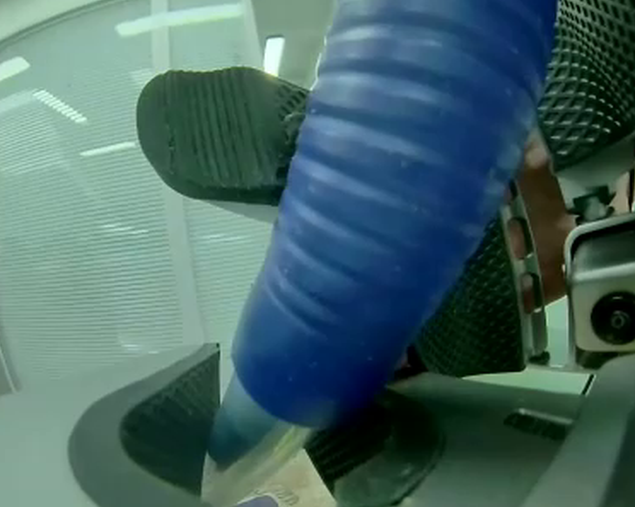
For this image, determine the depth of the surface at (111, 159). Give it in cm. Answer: The depth is 86.0 cm.
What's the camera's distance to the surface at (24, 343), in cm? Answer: Approximately 82.4 cm.
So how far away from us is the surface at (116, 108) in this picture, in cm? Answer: The camera is 82.6 cm from the surface at (116, 108).
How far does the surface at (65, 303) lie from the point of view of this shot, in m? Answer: 0.881 m from the camera.
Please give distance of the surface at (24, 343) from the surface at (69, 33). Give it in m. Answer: I get 1.818 m.
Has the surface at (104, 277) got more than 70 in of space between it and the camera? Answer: No.
